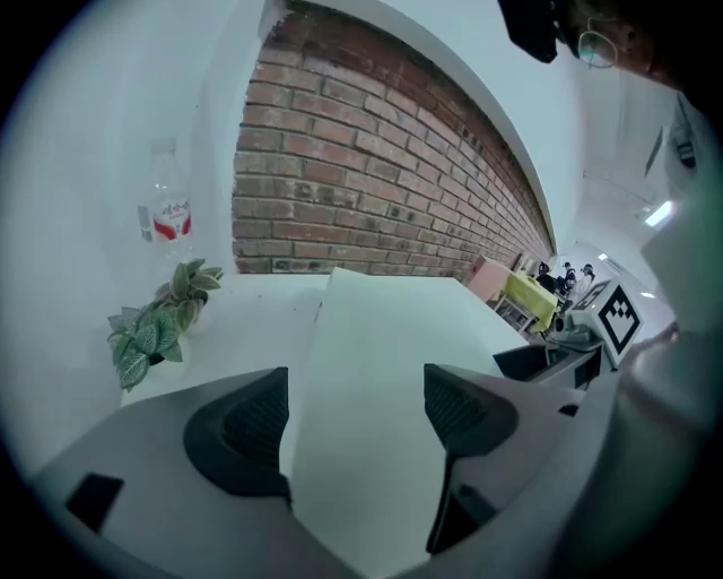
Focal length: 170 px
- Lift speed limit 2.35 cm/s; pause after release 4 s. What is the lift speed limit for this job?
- The lift speed limit is 2.35 cm/s.
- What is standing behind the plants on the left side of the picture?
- A clear plastic bottle
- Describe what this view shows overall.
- A gripper with two dark ridged fingers points at a white surface in front of a red brick wall. Leafy plants and a clear bottle with a red and white label are on the left. On the right are another device with a black and white square marker, a table with a yellow cover and some people in the background.
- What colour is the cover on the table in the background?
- Yellow
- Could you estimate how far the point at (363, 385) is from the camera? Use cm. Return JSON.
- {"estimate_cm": 11.7}
